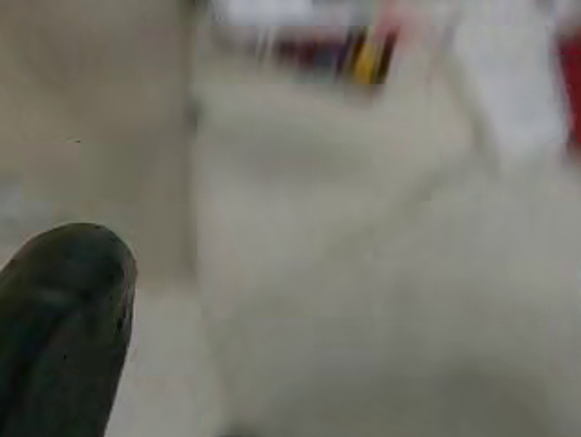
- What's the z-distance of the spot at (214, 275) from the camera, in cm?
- I'd estimate 72.8 cm.
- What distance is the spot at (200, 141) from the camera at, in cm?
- The depth is 75.0 cm.
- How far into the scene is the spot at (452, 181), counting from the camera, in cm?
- I'd say 73.4 cm.
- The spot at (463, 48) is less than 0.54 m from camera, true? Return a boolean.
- False
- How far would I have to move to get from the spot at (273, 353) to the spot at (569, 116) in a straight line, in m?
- Close to 0.376 m.
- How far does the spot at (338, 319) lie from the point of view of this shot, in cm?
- It's 71.6 cm away.
